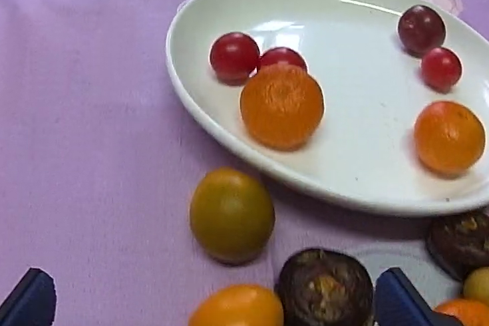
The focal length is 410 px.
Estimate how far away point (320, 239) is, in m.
0.194
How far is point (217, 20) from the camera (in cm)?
28.9
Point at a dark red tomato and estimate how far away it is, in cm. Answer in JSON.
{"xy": [236, 52], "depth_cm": 24.1}
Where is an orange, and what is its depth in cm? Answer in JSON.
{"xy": [280, 104], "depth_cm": 20.4}
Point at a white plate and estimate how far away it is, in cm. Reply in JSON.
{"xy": [361, 163], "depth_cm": 21.7}
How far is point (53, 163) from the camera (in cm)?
22.4
